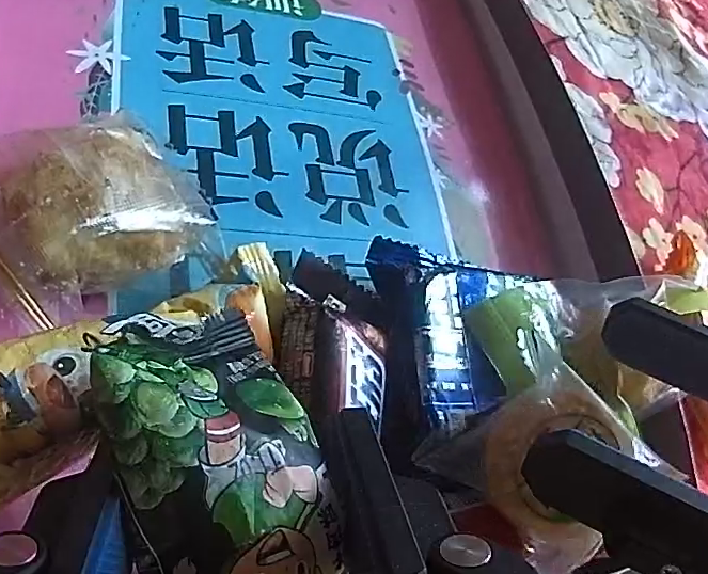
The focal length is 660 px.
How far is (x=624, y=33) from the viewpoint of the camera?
1.236 ft

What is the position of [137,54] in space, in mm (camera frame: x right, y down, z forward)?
(-70, -77, 200)

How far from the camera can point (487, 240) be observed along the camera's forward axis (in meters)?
0.233

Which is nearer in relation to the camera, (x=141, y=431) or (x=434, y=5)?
(x=141, y=431)

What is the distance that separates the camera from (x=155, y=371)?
0.329 feet

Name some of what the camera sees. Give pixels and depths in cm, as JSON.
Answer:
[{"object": "wrapped pastry", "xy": [77, 219], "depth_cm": 13.6}, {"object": "green pea snack bag", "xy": [227, 473], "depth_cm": 9.3}]

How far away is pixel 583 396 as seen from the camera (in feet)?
0.505

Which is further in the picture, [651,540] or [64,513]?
[651,540]

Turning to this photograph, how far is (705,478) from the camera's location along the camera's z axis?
0.785ft

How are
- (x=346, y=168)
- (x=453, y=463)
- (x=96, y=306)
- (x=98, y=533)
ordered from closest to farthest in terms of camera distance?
(x=98, y=533) < (x=96, y=306) < (x=453, y=463) < (x=346, y=168)

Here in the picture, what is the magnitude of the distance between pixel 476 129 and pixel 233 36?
0.339 ft

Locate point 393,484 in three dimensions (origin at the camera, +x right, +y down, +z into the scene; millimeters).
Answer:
(7, 30, 97)

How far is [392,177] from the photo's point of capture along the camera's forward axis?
22.5 centimetres

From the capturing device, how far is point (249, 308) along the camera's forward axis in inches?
5.30

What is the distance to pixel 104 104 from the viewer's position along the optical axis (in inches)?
7.29

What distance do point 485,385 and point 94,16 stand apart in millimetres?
172

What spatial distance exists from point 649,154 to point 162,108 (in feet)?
0.794

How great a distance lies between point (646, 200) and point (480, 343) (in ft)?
0.538
